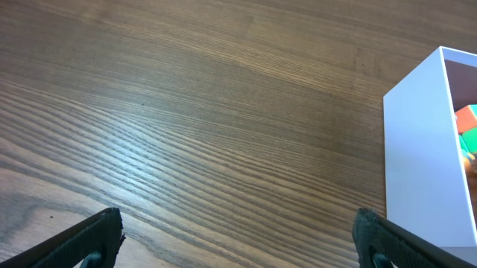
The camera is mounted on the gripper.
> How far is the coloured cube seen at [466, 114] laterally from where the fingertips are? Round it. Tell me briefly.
Estimate: 25cm right.
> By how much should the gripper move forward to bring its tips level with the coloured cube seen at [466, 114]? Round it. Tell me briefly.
18cm along the approach axis.
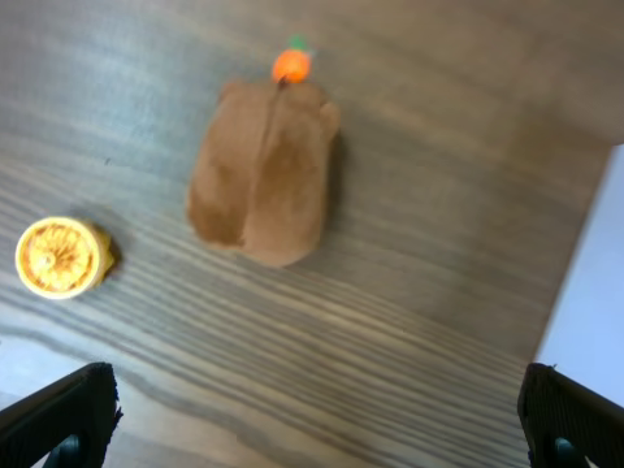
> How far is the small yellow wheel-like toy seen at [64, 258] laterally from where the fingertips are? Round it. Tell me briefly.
Estimate: 16cm left.
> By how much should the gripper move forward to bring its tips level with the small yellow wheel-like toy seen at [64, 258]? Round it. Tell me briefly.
16cm along the approach axis.
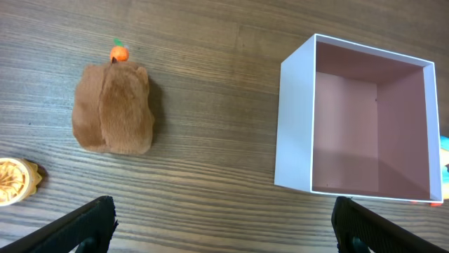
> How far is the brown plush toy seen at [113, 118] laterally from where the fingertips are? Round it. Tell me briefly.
Estimate: 11cm left.
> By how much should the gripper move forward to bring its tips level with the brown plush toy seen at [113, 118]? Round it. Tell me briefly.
13cm along the approach axis.
